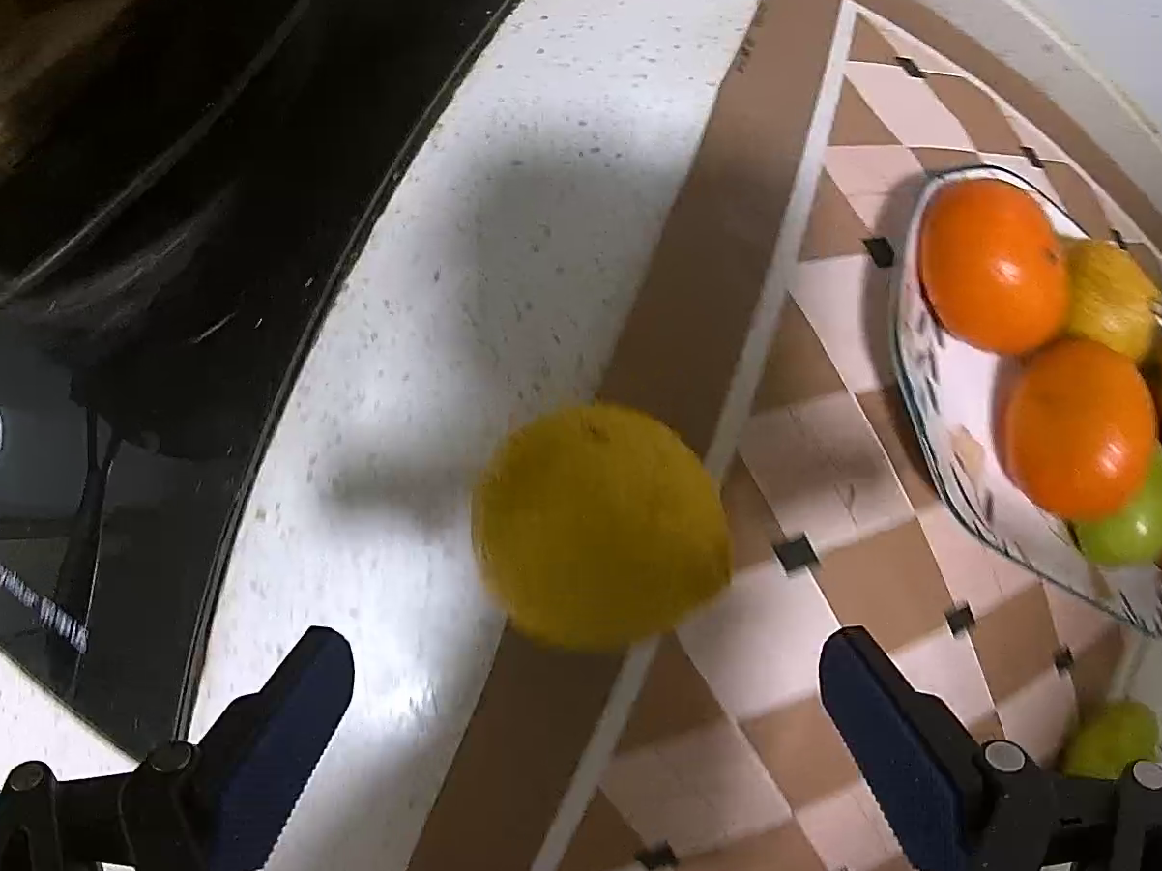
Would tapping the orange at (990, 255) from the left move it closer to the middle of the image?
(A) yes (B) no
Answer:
B
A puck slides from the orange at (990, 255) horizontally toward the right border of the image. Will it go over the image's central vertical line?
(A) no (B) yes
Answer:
A
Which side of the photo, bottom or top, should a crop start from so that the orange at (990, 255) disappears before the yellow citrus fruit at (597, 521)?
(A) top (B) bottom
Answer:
A
